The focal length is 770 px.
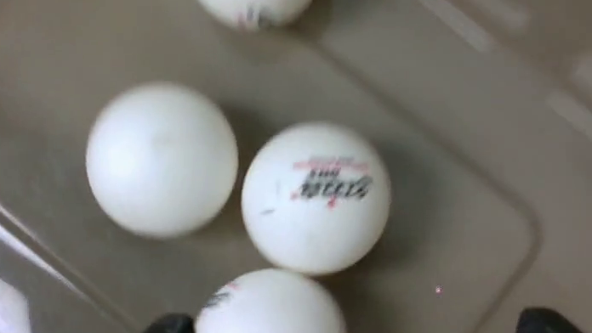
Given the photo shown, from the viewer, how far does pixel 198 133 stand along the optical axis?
198 mm

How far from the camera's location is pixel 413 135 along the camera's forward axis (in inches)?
8.86

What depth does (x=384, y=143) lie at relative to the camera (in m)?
0.225

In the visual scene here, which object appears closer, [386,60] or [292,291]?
[292,291]

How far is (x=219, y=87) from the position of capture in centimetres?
22.9

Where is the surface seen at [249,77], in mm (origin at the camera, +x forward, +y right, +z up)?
(229, -14, 26)

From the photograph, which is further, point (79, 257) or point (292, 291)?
point (79, 257)

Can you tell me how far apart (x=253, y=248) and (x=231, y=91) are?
47mm

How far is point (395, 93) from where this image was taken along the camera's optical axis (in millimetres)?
227

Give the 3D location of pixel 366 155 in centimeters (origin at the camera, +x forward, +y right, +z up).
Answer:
(20.1, 1.8, 0.3)

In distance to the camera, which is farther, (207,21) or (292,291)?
(207,21)

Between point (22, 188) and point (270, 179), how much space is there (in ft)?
0.269

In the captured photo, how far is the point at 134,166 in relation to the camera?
0.639 feet

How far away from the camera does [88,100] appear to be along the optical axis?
23.1cm

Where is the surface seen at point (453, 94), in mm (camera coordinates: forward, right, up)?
(226, 47, 21)

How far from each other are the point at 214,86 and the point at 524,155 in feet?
0.306

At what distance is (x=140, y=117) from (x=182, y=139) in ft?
0.038

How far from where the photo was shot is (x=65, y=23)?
0.767 feet

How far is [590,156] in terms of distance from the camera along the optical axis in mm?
221

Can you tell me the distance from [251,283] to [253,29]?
6.9 cm

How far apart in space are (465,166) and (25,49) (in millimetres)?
135
